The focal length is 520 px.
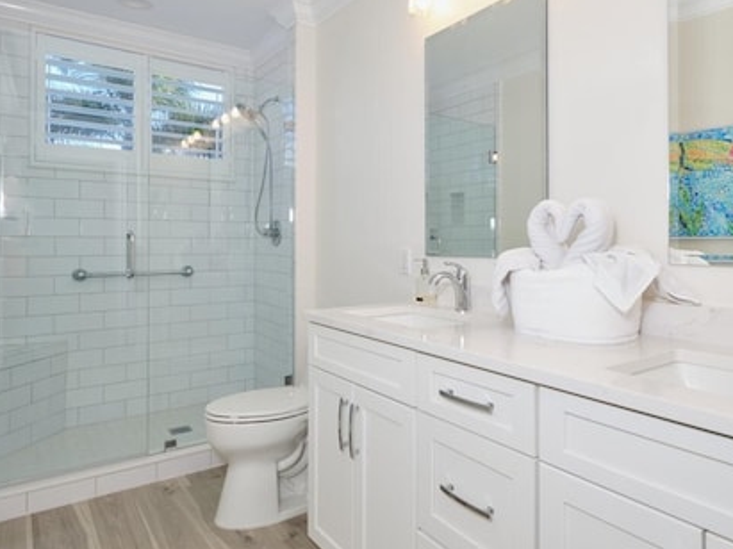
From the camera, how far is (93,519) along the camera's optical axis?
2312 mm

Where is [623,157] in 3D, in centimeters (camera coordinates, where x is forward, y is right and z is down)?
(135, 71, -32)

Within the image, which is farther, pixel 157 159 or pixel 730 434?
pixel 157 159

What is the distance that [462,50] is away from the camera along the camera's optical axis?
190 cm

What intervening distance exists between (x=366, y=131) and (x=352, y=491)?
5.16 ft

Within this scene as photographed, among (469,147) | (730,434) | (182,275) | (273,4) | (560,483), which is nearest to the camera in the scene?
(730,434)

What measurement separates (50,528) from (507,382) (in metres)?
2.10

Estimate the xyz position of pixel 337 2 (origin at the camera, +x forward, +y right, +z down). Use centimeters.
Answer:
(258, -14, -138)

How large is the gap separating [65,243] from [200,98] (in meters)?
1.16

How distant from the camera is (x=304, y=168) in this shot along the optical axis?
9.41 feet

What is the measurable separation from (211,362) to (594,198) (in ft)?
8.74

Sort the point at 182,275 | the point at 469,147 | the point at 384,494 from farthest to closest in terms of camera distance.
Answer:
the point at 182,275 → the point at 469,147 → the point at 384,494

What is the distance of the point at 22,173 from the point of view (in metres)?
2.90

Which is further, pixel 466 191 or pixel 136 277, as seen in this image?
pixel 136 277

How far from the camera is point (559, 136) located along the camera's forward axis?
1530 millimetres

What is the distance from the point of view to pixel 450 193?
78.3 inches

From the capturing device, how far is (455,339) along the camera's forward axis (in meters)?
1.34

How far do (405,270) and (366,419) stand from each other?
0.82 metres

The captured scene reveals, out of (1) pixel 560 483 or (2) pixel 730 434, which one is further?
(1) pixel 560 483

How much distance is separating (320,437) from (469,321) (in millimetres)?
646

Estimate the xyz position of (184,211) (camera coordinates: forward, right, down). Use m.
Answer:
(3.33, -1.12, -0.41)

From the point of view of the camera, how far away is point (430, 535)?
4.32 feet

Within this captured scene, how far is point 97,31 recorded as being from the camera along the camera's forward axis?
3.01m
